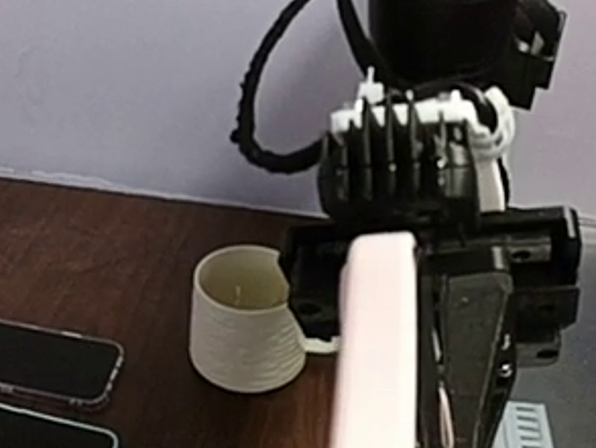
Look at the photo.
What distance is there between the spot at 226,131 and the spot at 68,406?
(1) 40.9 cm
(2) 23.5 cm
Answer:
(1) 40.9 cm
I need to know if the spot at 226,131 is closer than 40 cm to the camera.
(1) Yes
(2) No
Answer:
(2) No
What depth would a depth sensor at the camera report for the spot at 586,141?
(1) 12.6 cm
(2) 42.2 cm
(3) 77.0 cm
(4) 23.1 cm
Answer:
(3) 77.0 cm
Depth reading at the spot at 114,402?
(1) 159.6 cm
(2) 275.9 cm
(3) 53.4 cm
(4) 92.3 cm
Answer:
(3) 53.4 cm
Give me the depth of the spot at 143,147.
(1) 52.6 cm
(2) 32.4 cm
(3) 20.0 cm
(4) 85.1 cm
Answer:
(4) 85.1 cm
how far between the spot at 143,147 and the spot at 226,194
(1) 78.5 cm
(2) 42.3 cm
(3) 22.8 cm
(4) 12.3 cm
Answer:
(4) 12.3 cm
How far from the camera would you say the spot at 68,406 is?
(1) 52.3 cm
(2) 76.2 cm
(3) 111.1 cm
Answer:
(1) 52.3 cm
